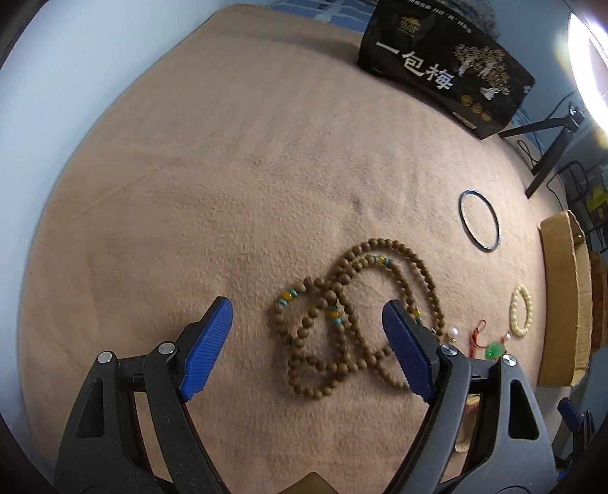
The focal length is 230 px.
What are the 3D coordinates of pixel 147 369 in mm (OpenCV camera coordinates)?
(-54, 45, 58)

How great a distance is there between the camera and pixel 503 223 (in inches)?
8.15

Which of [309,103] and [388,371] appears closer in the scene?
[388,371]

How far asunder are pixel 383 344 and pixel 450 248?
0.338ft

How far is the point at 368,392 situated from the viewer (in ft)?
0.418

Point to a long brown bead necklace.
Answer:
(342, 323)

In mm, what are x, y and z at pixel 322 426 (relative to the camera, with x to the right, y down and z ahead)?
(11, 121, 115)

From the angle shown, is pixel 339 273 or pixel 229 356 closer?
pixel 229 356

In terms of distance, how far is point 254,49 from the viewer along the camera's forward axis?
0.217 m

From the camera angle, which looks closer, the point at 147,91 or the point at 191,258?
the point at 191,258

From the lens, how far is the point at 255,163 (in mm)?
163

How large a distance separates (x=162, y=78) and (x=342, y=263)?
0.270 m

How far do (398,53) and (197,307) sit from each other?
0.341 m

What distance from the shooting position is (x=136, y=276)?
0.401 feet

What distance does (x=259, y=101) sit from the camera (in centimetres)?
18.6

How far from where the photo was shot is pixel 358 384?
0.128 m

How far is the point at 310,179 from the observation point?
0.168 metres

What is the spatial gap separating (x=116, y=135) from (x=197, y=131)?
3.45 inches
